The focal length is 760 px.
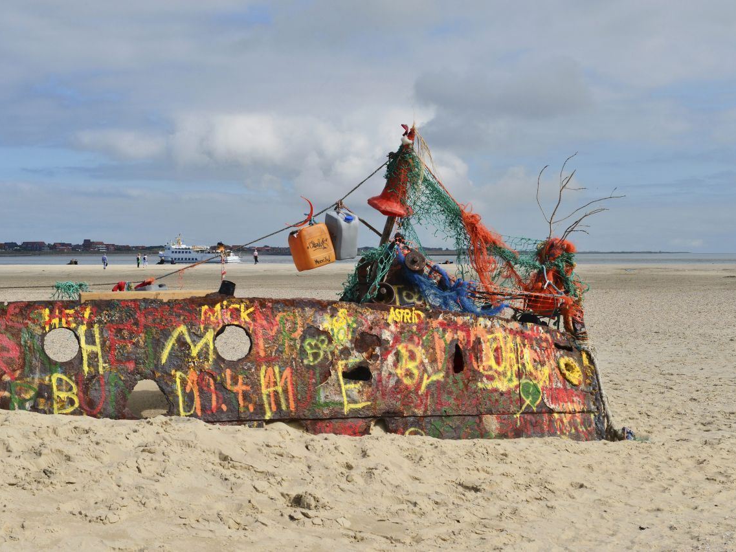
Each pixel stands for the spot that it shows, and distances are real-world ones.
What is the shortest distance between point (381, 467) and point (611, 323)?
13676 mm

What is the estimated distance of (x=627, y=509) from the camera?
5264mm

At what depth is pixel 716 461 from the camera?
667cm

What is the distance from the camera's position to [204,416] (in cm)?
562

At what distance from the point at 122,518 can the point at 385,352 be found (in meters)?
2.53

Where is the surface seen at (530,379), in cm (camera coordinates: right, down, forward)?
(144, 92, 671)

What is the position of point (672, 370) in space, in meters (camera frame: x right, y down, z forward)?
(4.69, 1.45, 11.59)

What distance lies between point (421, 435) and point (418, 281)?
148 cm

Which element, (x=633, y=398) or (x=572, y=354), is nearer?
(x=572, y=354)

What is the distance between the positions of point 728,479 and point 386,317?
3.12 metres

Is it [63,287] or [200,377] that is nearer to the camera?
[200,377]

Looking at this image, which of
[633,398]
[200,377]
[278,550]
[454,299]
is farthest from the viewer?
[633,398]

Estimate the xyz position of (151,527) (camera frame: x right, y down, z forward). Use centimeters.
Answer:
(-116, 135, 409)

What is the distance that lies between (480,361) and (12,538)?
150 inches

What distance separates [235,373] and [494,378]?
7.30 feet

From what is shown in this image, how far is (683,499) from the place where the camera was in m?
5.58

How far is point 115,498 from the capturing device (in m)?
4.34

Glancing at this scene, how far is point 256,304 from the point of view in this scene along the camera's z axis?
18.9ft

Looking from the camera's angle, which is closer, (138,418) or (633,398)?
(138,418)

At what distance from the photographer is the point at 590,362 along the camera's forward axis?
23.7ft

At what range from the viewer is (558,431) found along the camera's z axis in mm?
6852

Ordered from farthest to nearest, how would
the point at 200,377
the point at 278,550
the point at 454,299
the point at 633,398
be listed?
the point at 633,398, the point at 454,299, the point at 200,377, the point at 278,550

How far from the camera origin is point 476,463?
5.69m
